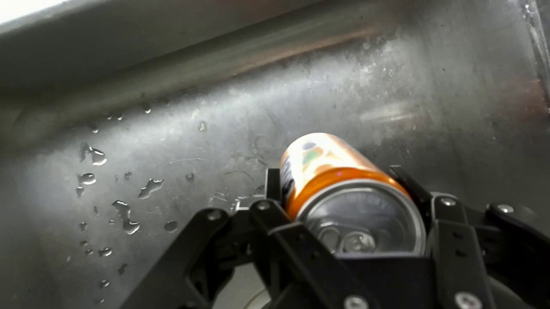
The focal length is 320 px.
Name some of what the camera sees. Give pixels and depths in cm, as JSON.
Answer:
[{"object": "can", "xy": [330, 159], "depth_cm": 14.5}, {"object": "basin floor", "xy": [206, 171], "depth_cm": 26.7}]

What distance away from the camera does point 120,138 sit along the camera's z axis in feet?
0.874

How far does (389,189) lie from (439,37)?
0.472ft

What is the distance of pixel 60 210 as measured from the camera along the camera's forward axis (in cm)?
26.9

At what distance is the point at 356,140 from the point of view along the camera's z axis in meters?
0.260

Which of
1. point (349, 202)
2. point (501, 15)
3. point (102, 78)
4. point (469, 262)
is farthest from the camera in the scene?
point (102, 78)

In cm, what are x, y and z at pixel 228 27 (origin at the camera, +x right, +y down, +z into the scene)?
(-3.5, -9.1, 22.5)

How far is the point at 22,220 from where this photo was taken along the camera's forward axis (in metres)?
0.250

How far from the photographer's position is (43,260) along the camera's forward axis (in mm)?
258

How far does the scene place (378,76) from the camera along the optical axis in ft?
0.837

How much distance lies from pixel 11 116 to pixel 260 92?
19.3cm

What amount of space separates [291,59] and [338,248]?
173 millimetres

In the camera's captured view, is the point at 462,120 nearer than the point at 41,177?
Yes

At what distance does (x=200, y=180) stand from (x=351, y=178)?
173 millimetres

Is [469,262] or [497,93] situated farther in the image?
[497,93]

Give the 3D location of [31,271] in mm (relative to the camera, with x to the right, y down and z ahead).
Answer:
(-190, 91, 244)

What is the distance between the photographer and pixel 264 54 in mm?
255

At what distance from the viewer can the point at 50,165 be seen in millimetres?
266
